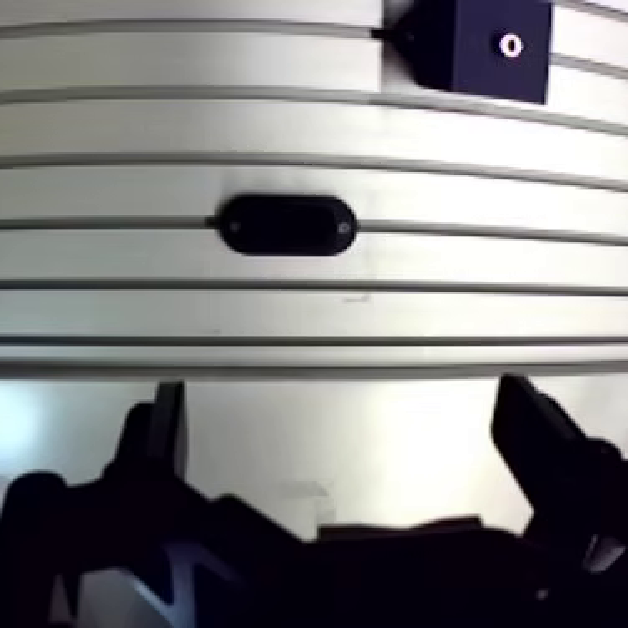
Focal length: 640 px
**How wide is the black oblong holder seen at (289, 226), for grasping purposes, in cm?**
4.5

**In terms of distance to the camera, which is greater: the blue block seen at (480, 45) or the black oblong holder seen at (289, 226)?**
black oblong holder

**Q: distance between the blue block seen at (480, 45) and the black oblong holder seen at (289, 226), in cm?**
19.2

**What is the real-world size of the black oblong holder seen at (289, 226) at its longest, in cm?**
11.2

